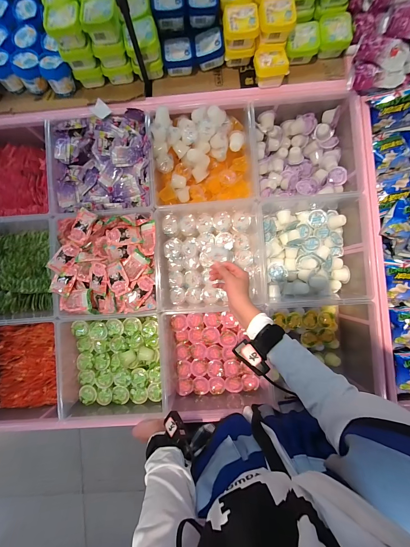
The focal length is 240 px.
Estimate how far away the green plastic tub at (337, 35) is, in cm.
56.9
